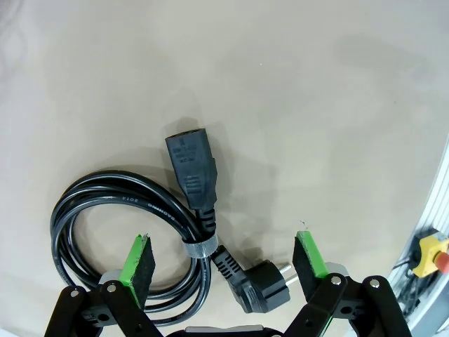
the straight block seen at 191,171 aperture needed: 2.3 centimeters
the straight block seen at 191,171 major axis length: 4.7 centimeters
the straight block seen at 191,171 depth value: 13.7 centimeters
